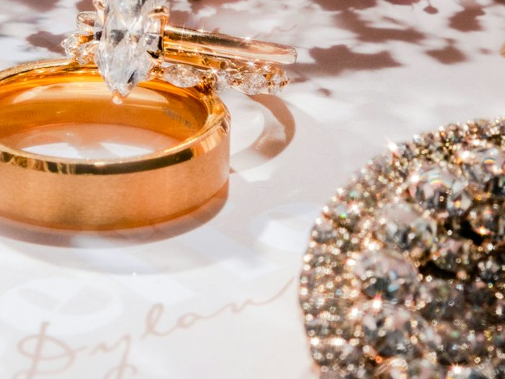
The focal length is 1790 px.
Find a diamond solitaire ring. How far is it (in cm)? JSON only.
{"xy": [166, 48], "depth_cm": 16.2}
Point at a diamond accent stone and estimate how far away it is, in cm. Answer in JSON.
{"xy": [127, 31], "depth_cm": 15.8}
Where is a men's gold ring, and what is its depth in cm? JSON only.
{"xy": [87, 179], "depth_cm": 14.2}
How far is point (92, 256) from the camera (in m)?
0.141
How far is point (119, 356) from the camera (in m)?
0.129
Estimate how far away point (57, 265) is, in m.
0.140
